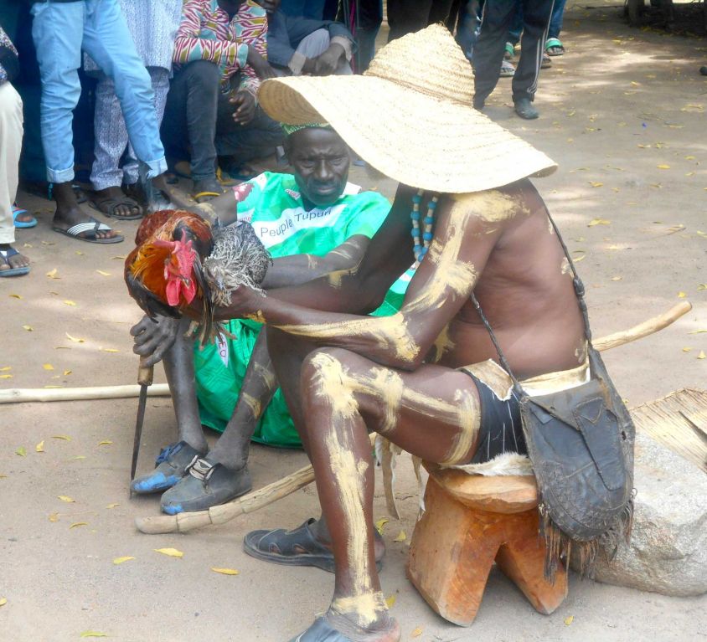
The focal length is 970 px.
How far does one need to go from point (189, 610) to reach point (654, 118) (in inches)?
277

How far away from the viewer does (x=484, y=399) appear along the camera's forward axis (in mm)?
2459

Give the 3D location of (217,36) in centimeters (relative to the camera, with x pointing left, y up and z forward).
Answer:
(87, 183, 624)

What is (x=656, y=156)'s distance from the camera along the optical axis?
7.41m

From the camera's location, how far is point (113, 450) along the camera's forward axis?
3471 mm

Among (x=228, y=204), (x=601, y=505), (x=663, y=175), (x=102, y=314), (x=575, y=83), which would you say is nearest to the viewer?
(x=601, y=505)

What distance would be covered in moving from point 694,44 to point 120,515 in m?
10.3

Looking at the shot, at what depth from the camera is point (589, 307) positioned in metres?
4.74

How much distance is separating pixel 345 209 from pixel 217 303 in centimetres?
122

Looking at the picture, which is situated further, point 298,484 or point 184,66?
point 184,66

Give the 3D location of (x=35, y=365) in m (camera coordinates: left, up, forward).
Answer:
(1.34, -0.19, 4.09)

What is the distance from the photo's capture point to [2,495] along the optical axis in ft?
10.3

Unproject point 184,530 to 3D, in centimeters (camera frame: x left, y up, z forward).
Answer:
(52, -64, 297)

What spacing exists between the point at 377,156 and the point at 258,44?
175 inches

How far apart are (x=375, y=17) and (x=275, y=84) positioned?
5705 mm

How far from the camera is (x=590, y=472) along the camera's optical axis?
8.06 feet

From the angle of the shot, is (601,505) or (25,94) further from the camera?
(25,94)

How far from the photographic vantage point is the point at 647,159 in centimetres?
732

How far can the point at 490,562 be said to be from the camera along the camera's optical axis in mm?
2621

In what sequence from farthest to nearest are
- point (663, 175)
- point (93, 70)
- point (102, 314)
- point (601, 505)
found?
point (663, 175) > point (93, 70) > point (102, 314) > point (601, 505)

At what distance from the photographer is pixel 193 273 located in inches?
95.3

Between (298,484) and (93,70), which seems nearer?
(298,484)

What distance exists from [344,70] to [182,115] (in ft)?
4.53
